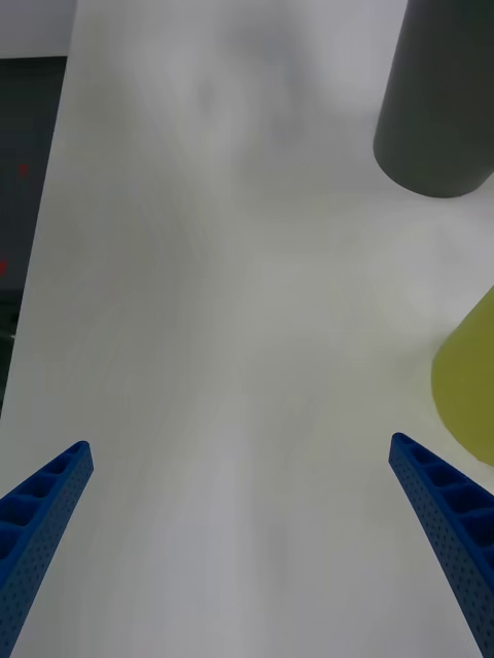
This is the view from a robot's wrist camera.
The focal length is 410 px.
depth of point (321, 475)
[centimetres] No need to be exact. About 37 centimetres
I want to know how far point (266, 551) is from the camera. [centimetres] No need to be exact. About 35 centimetres
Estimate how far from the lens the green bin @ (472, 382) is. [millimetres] About 335 millimetres
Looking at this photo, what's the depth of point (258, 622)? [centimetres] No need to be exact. About 32 centimetres
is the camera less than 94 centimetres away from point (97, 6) Yes
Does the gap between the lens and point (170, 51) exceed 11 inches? Yes
